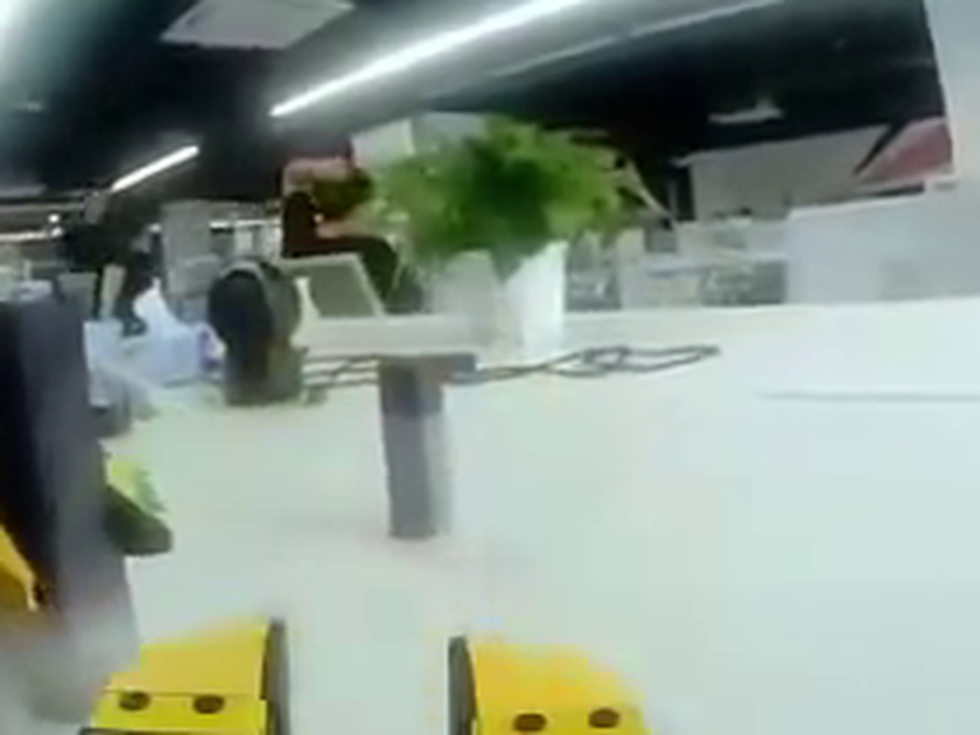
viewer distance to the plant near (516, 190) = 96.6 centimetres.
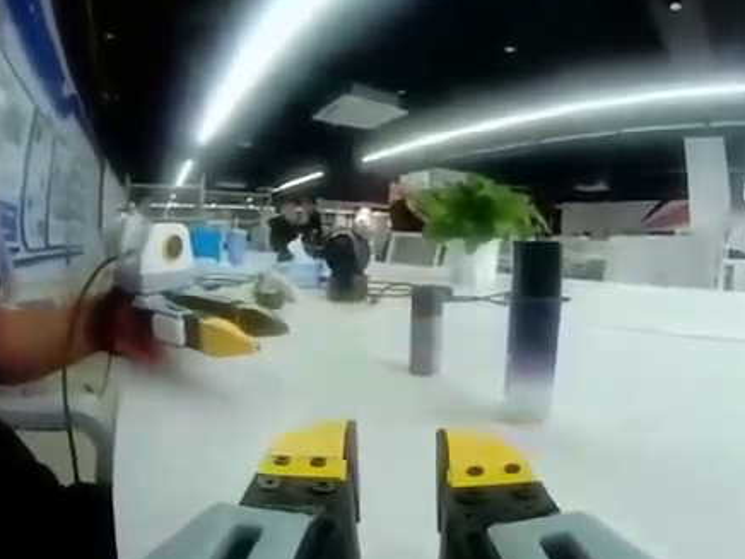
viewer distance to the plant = 96.5 centimetres.
